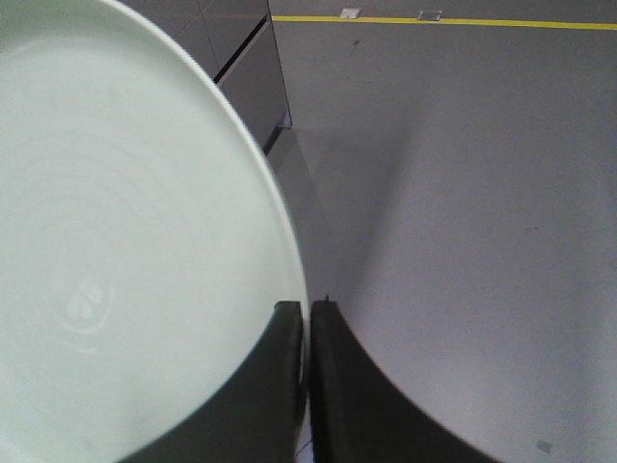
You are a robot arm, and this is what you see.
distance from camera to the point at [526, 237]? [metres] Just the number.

1.475

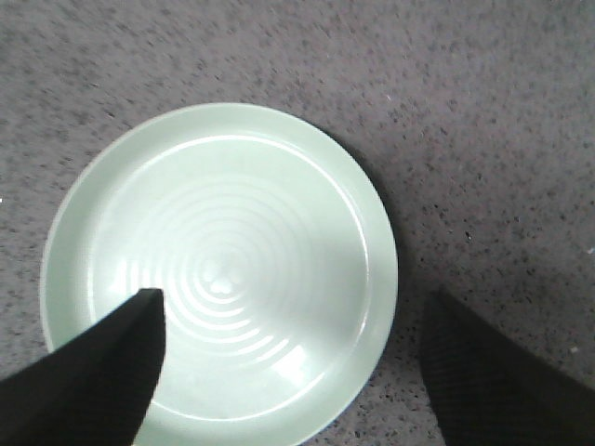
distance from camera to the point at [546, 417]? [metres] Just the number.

0.066

